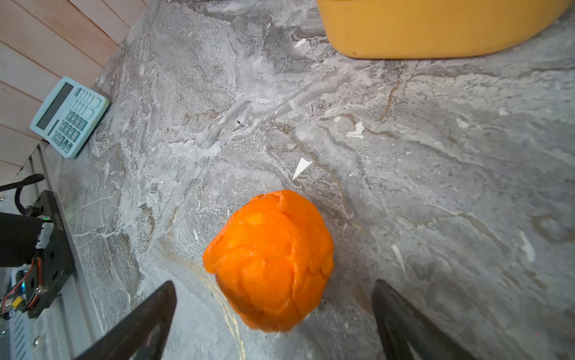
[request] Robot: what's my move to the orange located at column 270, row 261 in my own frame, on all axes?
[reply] left 0.3 cm, up 2.2 cm and back 0.3 cm
